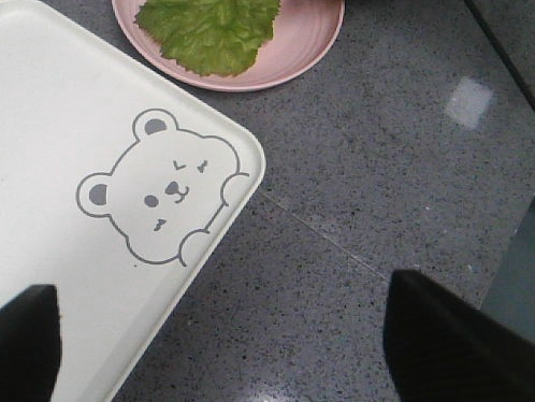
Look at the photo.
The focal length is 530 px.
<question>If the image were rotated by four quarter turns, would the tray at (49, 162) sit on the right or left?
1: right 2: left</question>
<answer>2: left</answer>
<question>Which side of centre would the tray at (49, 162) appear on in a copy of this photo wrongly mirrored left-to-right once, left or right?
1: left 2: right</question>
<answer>2: right</answer>
